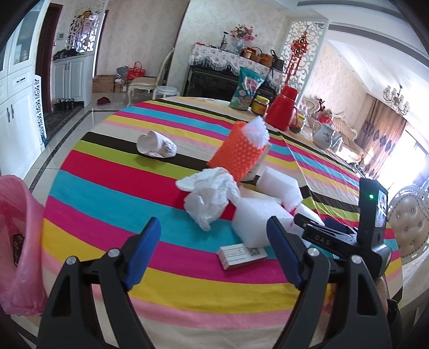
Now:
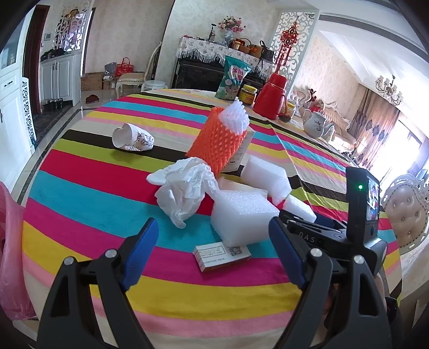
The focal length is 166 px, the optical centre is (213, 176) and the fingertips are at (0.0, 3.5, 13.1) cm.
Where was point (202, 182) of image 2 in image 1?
[227, 190]
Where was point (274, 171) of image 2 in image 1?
[287, 181]
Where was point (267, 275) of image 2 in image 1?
[280, 274]
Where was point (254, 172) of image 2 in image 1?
[269, 182]
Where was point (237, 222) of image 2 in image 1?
[257, 226]
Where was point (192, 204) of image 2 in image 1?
[218, 210]
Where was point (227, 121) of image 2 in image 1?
[250, 135]
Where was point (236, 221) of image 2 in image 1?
[257, 225]
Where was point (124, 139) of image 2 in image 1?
[149, 146]
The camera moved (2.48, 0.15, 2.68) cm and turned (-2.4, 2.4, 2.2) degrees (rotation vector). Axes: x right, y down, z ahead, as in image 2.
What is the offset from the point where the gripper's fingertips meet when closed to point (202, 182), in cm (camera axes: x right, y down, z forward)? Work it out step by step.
Same point in image 1: (227, 190)
Lens distortion: small
Corrected for the turn = (227, 190) rotated by (2.4, -2.4, -2.2) degrees = (220, 183)
Parallax in x = 220 - 202 = 18 px
Pixels from centre = 220 - 213 = 7 px
Depth = (focal length × move right - pixels from centre × move ahead) / parallax = (166 × 2.48 - 7 × 2.68) / 18 = (411.68 - 18.76) / 18 = 392.92 / 18 = 21.8 cm
Right of the camera = (x - centre x) × depth / focal length = (202 - 213) × 21.8 / 166 = -1.4 cm
Down from the camera = (y - centre y) × depth / focal length = (182 - 176) × 21.8 / 166 = 0.8 cm
Offset = (right, down, depth) - fingertips = (-1.4, 0.8, 21.8) - (0.0, 3.5, 13.1) = (-1.4, -2.7, 8.7) cm
Would closing now pinch that exact spot? no
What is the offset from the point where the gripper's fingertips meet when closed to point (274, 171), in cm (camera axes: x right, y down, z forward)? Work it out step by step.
Same point in image 1: (287, 181)
Lens distortion: small
Corrected for the turn = (287, 181) rotated by (2.4, -2.4, -2.2) degrees = (279, 171)
Parallax in x = 279 - 274 = 5 px, too small to triangulate
Depth by eye ≈ 29.9 cm
Right of the camera ≈ 11.5 cm
Down from the camera ≈ -1.0 cm
Offset = (right, down, depth) - fingertips = (11.5, -1.0, 29.9) - (0.0, 3.5, 13.1) = (11.5, -4.5, 16.8) cm
Would closing now pinch that exact spot? no
